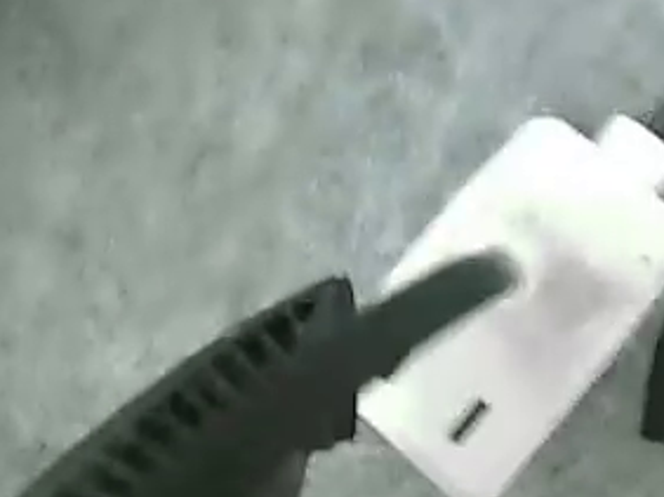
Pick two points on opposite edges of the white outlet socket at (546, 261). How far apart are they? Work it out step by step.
Actual size ≈ 5.8 cm
Endpoints: (391, 445), (655, 135)
Size in pixels = √((655 - 391)² + (445 - 135)²) = 407 px
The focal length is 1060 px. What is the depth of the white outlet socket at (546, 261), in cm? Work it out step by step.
Distance = focal length · actual size / size in pixels = 1060 · 5.8 / 407 = 15.1 cm
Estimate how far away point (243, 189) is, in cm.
16.5
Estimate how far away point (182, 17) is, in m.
0.165
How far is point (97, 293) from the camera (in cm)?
16.3
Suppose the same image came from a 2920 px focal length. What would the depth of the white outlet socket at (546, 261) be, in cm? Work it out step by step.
Distance = focal length · actual size / size in pixels = 2920 · 5.8 / 407 = 41.6 cm
